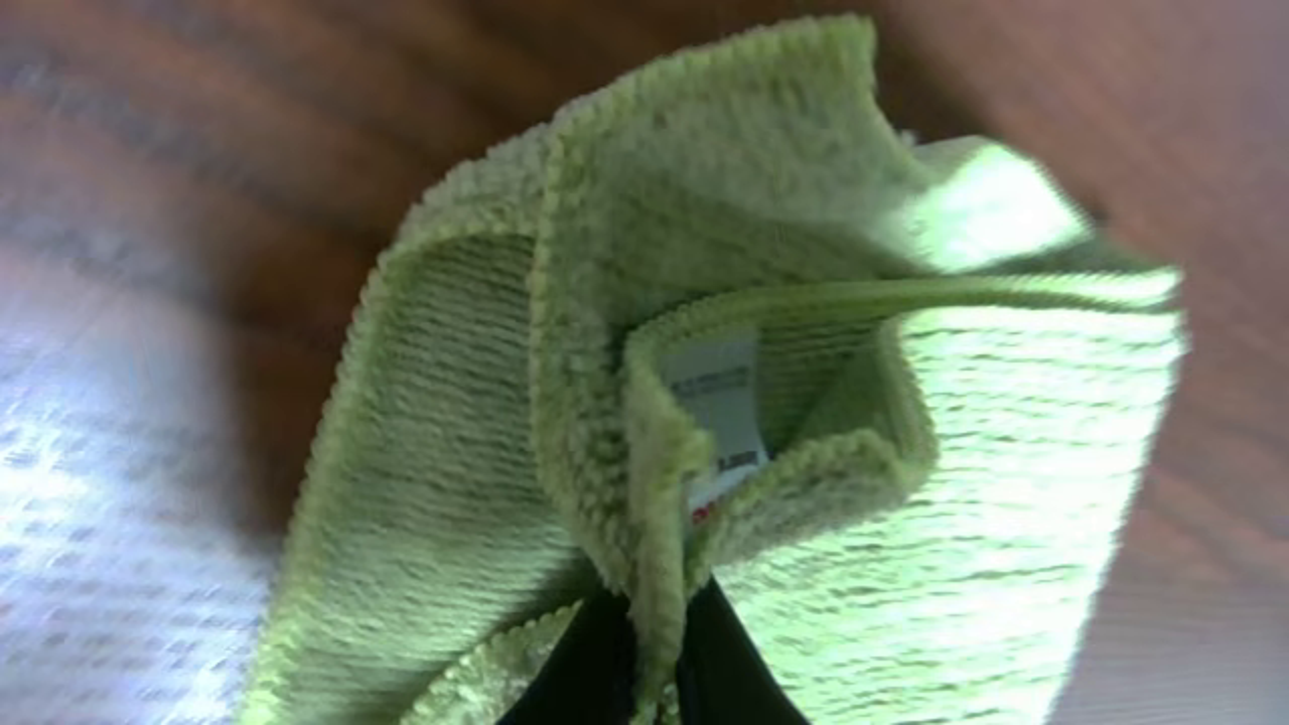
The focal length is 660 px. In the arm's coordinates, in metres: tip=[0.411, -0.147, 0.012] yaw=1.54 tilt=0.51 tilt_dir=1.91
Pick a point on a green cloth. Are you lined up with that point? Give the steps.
Green cloth: pixel (718, 204)
Where the gripper would land: (588, 528)
Error right in the image ≈ 0.015 m
Error up in the image ≈ 0.054 m
Image right, in the arm's axes = (cos(yaw), sin(yaw)) = (cos(1.54), sin(1.54)) = (0.031, 1.000)
Image up, in the arm's axes = (-sin(yaw), cos(yaw)) = (-1.000, 0.031)
Move = error right × image right + error up × image up = 0.015 × (0.031, 1.000) + 0.054 × (-1.000, 0.031) = (-0.054, 0.017) m
New position = tip + move = (0.411, -0.147) + (-0.054, 0.017) = (0.357, -0.130) m
Length of the move = √((-0.054)² + 0.017²) = 0.057 m
Lined up (within 0.02 m)? 0.057 ≥ 0.02, so no
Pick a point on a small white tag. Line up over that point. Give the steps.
Small white tag: pixel (709, 369)
Where the gripper would land: (588, 528)
Error right in the image ≈ 0.016 m
Error up in the image ≈ 0.030 m
Image right, in the arm's axes = (cos(yaw), sin(yaw)) = (cos(1.54), sin(1.54)) = (0.031, 1.000)
Image up, in the arm's axes = (-sin(yaw), cos(yaw)) = (-1.000, 0.031)
Move = error right × image right + error up × image up = 0.016 × (0.031, 1.000) + 0.030 × (-1.000, 0.031) = (-0.030, 0.017) m
New position = tip + move = (0.411, -0.147) + (-0.030, 0.017) = (0.381, -0.130) m
Length of the move = √((-0.030)² + 0.017²) = 0.034 m
Already lined up (within 0.02 m)? 0.034 ≥ 0.02, so no
